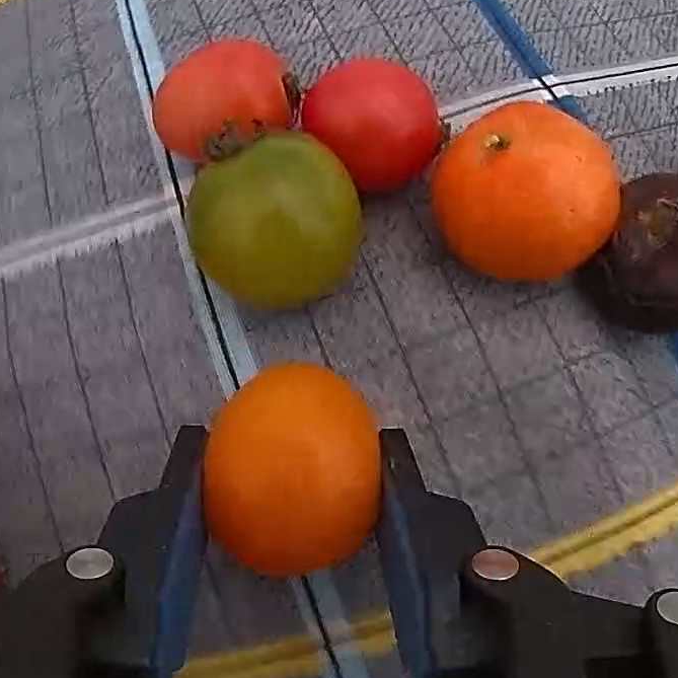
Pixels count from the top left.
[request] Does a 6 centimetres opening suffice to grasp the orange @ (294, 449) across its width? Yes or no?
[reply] yes
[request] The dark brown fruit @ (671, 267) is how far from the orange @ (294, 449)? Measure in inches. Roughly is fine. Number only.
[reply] 3
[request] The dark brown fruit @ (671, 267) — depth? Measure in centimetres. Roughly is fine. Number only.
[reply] 11
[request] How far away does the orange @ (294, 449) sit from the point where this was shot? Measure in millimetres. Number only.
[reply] 99
